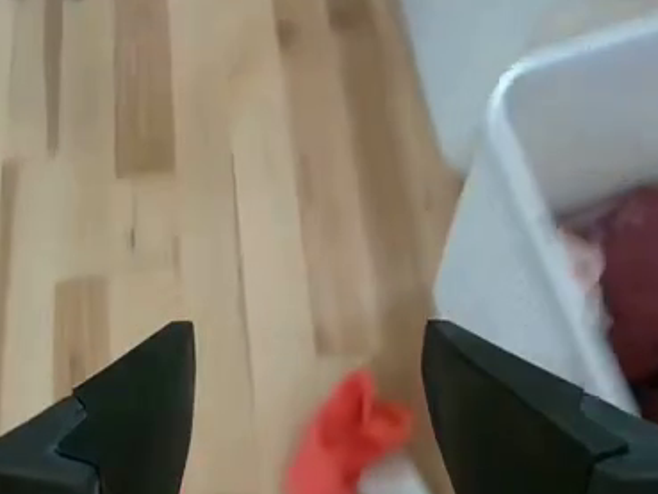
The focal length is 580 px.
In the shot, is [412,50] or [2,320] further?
[412,50]

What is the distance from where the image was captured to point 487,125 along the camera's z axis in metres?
0.208

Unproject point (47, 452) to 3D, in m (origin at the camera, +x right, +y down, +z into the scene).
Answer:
(-0.030, 0.022, 0.058)

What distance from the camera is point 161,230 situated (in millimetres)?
406

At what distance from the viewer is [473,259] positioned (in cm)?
29.0

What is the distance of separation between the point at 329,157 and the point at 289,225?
0.202 ft

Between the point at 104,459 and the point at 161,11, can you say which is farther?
the point at 161,11

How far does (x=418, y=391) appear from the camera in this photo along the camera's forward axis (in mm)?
382

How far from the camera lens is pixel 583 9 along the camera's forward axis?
0.249m

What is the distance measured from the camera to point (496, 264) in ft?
0.849

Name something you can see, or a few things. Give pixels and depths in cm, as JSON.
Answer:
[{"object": "red garment", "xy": [348, 462], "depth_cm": 33.2}]

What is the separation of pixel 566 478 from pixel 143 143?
41.2 centimetres

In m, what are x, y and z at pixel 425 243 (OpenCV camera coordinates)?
(0.065, -0.003, 0.418)

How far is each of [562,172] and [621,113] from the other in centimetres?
4.2

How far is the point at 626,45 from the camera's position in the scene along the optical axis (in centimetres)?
21.9

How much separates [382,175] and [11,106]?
297 mm

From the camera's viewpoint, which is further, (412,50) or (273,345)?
(412,50)

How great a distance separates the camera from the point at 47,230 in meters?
0.399
